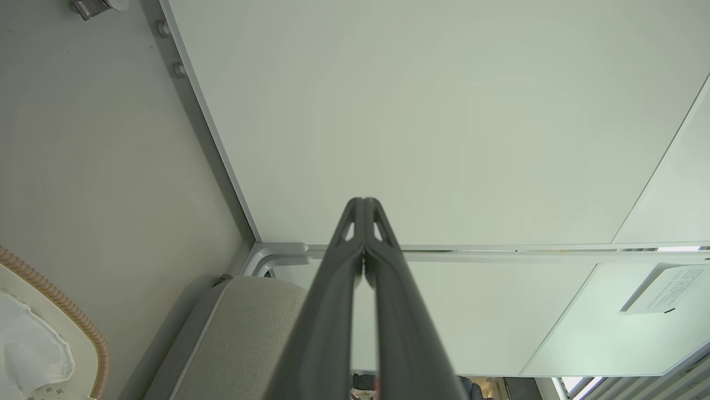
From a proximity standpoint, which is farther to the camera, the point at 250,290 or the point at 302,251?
the point at 302,251

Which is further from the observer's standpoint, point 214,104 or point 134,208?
point 214,104

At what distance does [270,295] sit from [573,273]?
979 mm

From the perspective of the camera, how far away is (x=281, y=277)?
98.4 cm

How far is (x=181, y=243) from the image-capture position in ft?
2.180

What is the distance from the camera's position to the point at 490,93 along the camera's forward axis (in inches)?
22.46

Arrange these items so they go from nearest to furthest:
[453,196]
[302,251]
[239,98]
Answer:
[239,98]
[453,196]
[302,251]

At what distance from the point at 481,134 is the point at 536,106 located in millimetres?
123

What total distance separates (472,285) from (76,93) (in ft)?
3.839

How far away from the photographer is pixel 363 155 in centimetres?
69.4

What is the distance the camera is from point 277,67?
1.914ft

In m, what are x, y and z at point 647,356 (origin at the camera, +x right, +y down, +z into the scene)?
(1.463, 0.843, 1.250)

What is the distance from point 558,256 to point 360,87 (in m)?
0.802

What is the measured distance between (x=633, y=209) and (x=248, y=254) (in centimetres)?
119.3

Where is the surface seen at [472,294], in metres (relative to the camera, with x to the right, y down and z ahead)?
(0.440, 0.393, 1.009)

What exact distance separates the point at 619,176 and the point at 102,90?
45.26 inches

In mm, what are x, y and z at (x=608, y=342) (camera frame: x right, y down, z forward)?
(1153, 700, 1168)

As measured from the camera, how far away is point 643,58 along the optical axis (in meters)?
0.499

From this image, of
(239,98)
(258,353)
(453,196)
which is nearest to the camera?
(258,353)

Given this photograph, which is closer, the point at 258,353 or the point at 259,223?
the point at 258,353

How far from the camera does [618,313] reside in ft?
3.353

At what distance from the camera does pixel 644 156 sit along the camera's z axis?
0.617 meters

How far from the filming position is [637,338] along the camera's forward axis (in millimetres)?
1145
